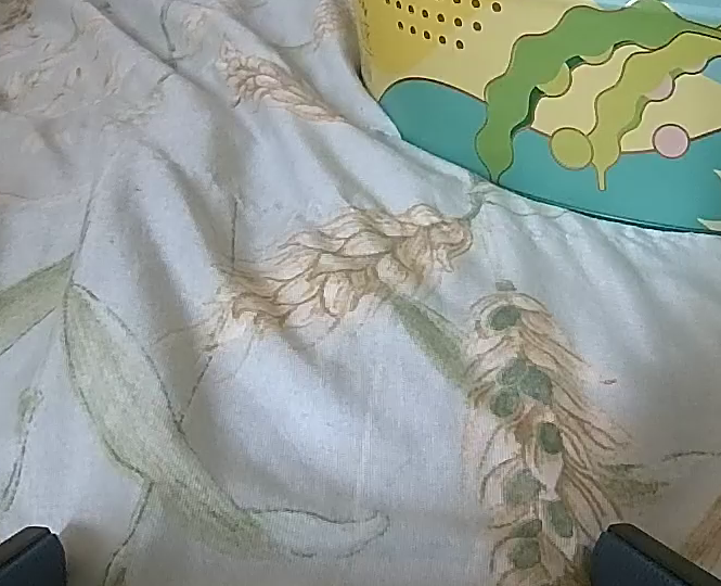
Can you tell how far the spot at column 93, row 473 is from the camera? ~151 millimeters.
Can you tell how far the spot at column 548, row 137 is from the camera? ~226 millimeters.
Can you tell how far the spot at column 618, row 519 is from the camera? ~144 millimeters.
